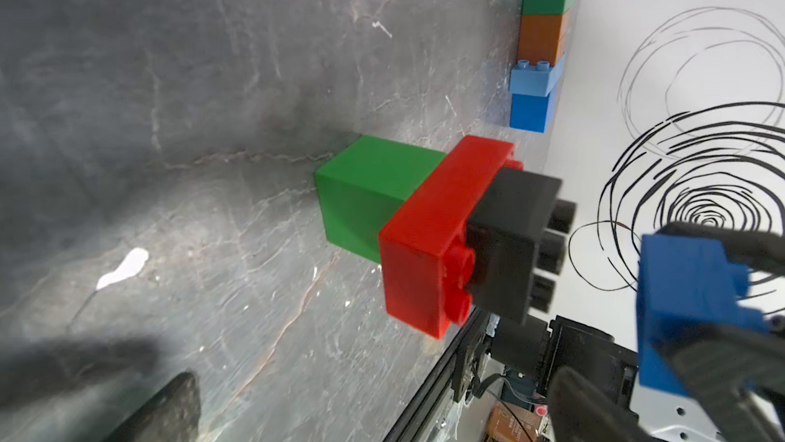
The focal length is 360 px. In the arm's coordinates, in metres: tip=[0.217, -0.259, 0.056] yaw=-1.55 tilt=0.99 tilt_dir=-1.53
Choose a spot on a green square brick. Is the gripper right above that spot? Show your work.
Green square brick: at (373, 190)
Where the gripper would land: (250, 308)
Gap right in the picture ~ 0.036 m
Gap up in the picture ~ 0.032 m
Picture right, in the arm's axes = (cos(yaw), sin(yaw)) = (cos(-1.55), sin(-1.55)) = (0.021, -1.000)
Picture up, in the arm's axes = (-sin(yaw), cos(yaw)) = (1.000, 0.021)
Move = gap right * picture right + gap up * picture up = 0.036 * (0.021, -1.000) + 0.032 * (1.000, 0.021) = (0.033, -0.035) m
New position = tip + move = (0.217, -0.259) + (0.033, -0.035) = (0.250, -0.294) m
Distance to move = sqrt(0.033**2 + (-0.035)**2) = 0.048 m
Lined up (within 0.02 m)? 0.048 >= 0.02, so no
